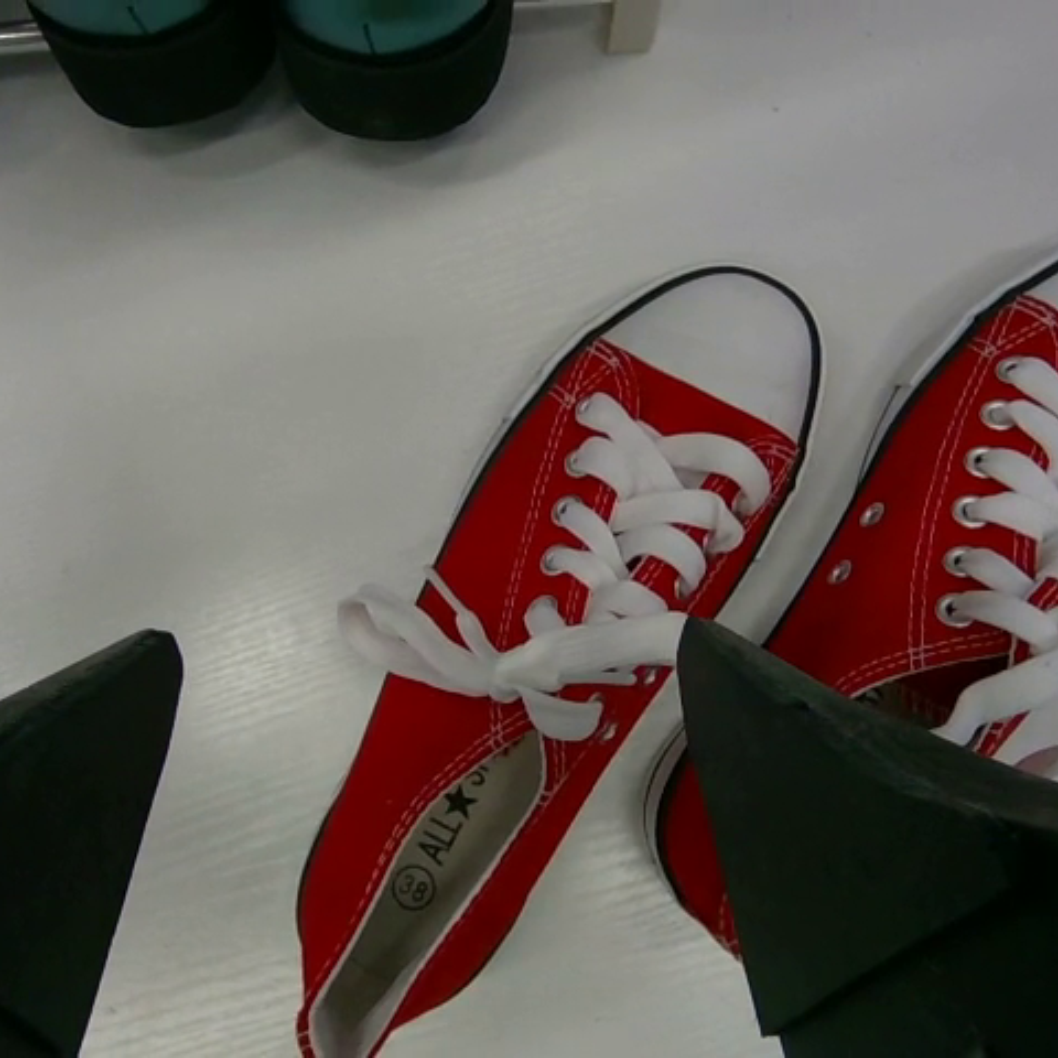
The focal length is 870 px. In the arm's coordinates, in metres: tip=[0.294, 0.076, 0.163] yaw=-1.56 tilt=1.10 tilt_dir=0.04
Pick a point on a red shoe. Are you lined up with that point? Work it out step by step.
Red shoe: pixel (624, 497)
Going straight down, the gripper lands at: (455, 674)
Offset right in the image ≈ 0.046 m
Offset up in the image ≈ 0.049 m
Image right, in the arm's axes = (cos(yaw), sin(yaw)) = (cos(-1.56), sin(-1.56)) = (0.011, -1.000)
Image up, in the arm's axes = (-sin(yaw), cos(yaw)) = (1.000, 0.011)
Move = offset right × image right + offset up × image up = 0.046 × (0.011, -1.000) + 0.049 × (1.000, 0.011) = (0.050, -0.045) m
New position = tip + move = (0.294, 0.076) + (0.050, -0.045) = (0.344, 0.031) m
Length of the move = √(0.050² + (-0.045)²) = 0.067 m
Lined up (within 0.02 m)? 0.067 ≥ 0.02, so no
